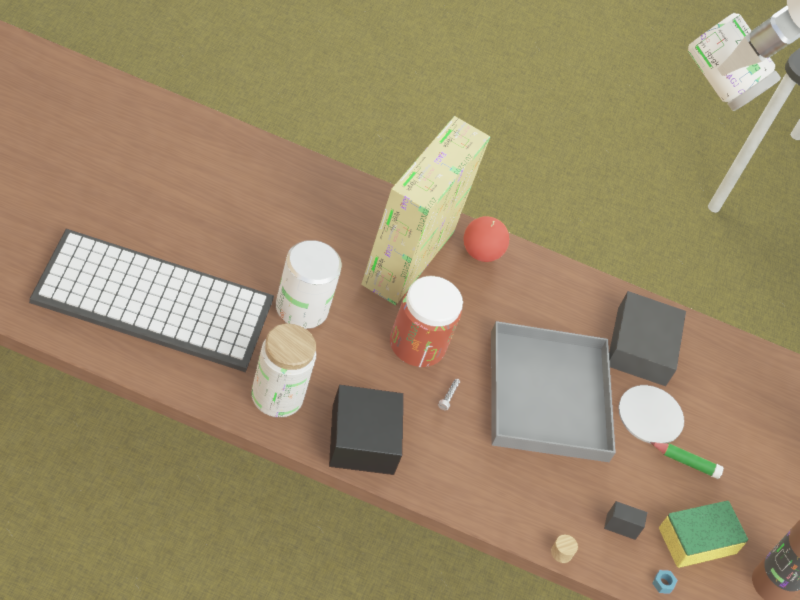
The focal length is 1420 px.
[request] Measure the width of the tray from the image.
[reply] The tray has a width of 0.18 metres.
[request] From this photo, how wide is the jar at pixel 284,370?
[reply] The breadth of the jar at pixel 284,370 is about 0.07 metres.
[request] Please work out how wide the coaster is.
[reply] The real-world width of the coaster is close to 0.09 metres.
